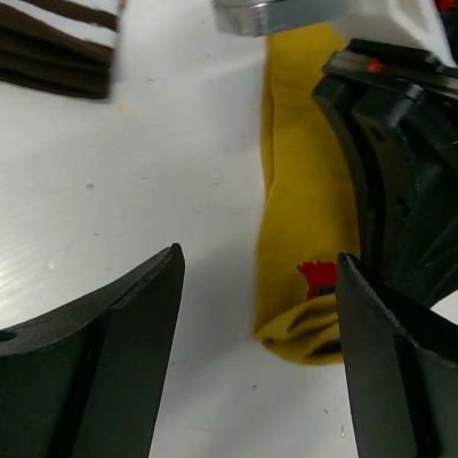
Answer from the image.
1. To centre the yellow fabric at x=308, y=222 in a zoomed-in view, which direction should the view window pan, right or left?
right
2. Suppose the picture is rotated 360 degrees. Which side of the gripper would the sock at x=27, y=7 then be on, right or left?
left
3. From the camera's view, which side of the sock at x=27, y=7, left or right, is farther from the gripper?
left
